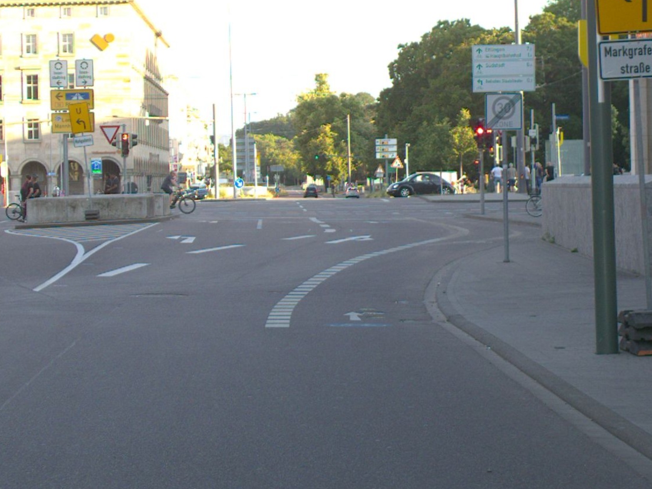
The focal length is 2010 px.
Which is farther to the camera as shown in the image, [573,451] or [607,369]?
[607,369]

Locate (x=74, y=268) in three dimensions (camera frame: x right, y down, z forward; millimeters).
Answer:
(-4083, 391, 32635)

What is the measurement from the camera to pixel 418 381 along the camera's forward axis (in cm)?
1510

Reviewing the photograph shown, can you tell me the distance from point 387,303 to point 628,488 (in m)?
15.3

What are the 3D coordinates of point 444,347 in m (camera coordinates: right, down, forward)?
(1.07, 0.93, 18.33)

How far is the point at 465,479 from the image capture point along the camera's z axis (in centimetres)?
1011

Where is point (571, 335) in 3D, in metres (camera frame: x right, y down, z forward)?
(2.26, 0.84, 18.74)

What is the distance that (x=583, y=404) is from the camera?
13.6m

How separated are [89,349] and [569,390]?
5329 mm

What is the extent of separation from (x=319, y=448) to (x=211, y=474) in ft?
4.18

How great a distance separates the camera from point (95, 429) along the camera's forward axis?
39.7 feet

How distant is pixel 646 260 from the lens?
29.7m

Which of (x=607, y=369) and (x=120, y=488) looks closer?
(x=120, y=488)

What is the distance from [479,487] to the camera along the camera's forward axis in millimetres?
9778

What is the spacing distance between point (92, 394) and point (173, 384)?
939 millimetres

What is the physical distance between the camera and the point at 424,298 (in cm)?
2647

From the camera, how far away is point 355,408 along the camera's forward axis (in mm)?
13295

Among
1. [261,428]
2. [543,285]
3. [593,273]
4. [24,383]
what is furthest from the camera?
[593,273]

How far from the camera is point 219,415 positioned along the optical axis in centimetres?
1290

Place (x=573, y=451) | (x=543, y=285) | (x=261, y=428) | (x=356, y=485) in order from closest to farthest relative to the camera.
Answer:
1. (x=356, y=485)
2. (x=573, y=451)
3. (x=261, y=428)
4. (x=543, y=285)

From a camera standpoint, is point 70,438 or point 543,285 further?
point 543,285

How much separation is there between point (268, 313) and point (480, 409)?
10113mm

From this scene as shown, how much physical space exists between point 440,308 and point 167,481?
14.2 meters
